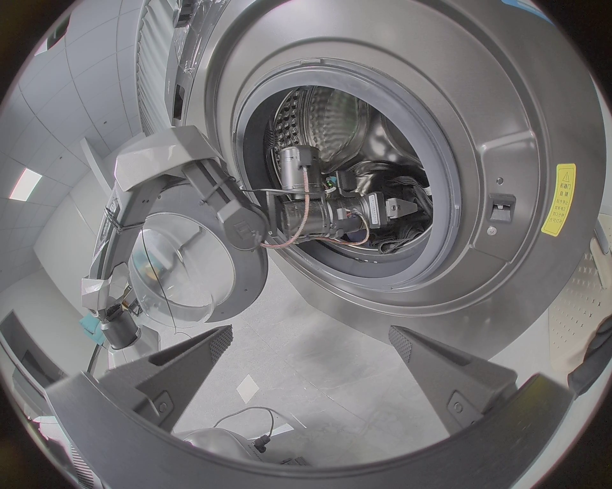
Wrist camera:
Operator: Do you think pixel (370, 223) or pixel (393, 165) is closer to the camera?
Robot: pixel (370, 223)
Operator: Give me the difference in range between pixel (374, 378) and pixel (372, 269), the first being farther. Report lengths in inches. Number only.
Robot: 2.9
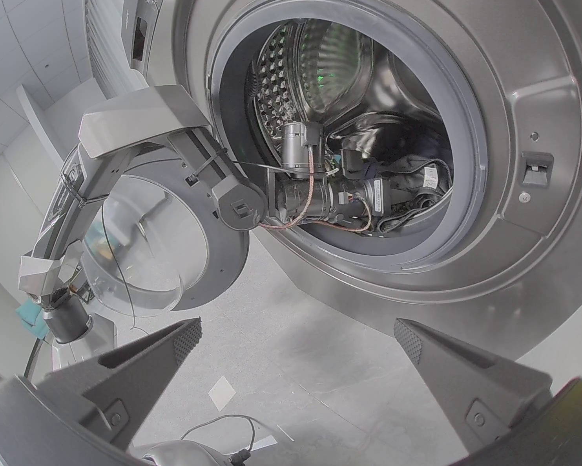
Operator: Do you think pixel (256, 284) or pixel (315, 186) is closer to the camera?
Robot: pixel (315, 186)
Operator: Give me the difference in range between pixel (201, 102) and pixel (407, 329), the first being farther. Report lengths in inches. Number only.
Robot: 6.4
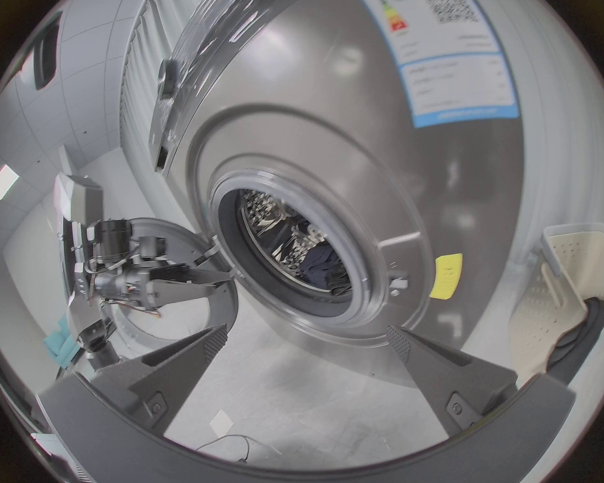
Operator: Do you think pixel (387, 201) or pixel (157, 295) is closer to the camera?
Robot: pixel (387, 201)
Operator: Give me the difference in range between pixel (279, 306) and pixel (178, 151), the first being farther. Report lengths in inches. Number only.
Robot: 7.3
